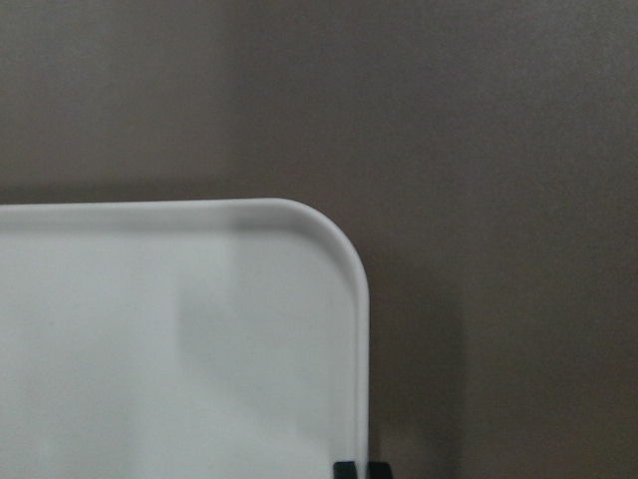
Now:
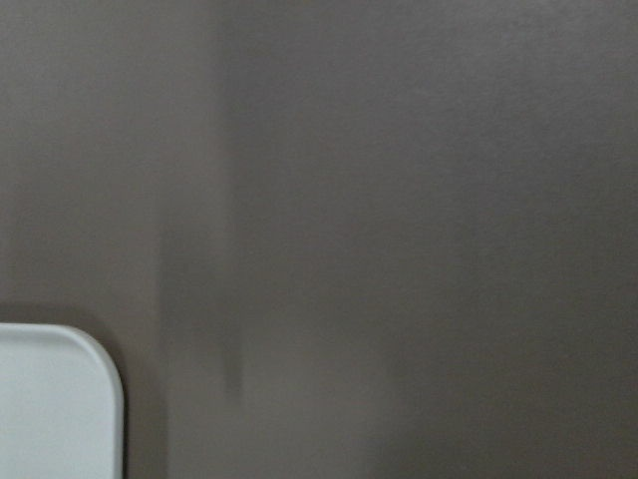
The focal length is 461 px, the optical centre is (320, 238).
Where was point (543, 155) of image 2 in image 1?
out of view
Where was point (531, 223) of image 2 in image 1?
out of view
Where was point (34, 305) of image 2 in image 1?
[248, 192]
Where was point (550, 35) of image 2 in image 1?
out of view
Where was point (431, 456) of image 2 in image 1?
out of view
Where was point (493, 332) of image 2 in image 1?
out of view
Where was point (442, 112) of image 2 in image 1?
out of view
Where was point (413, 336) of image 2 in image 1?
out of view
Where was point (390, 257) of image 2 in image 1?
out of view
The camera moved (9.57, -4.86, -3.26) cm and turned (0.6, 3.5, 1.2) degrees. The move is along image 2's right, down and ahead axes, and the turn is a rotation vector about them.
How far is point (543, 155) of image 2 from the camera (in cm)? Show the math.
In image 1: out of view, so can't triangulate
Depth by eye ≈ 16.8 cm
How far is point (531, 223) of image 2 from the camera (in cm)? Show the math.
In image 1: out of view, so can't triangulate
Depth by eye ≈ 16.8 cm
